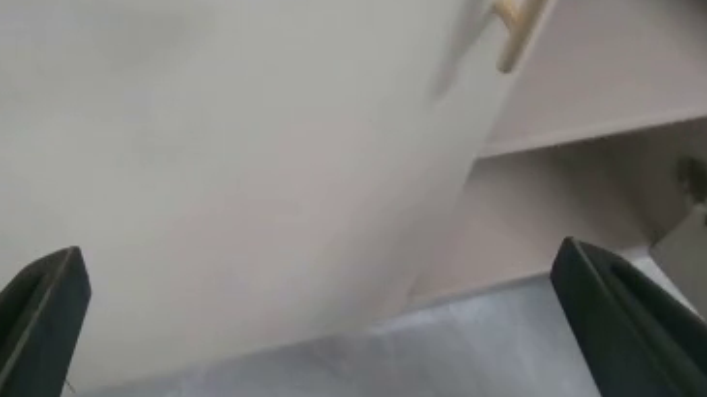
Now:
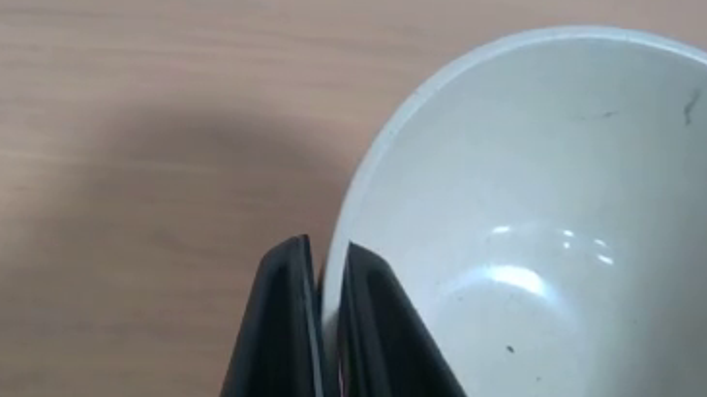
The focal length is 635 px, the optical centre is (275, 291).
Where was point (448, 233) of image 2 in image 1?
out of view
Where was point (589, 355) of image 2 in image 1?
out of view
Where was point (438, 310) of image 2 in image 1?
out of view
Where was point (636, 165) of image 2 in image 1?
out of view
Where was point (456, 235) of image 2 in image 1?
out of view
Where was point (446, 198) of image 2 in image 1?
out of view
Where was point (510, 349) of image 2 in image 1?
out of view
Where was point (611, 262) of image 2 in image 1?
out of view
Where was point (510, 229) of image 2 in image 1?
out of view
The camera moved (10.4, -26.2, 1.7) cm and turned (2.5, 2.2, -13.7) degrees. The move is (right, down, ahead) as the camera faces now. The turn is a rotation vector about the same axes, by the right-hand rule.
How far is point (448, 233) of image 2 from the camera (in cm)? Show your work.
Match in image 1: out of view, so can't triangulate
Estimated depth ≈ 16.8 cm
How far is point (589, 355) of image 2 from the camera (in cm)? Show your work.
Match in image 1: out of view, so can't triangulate
Estimated depth ≈ 17.8 cm
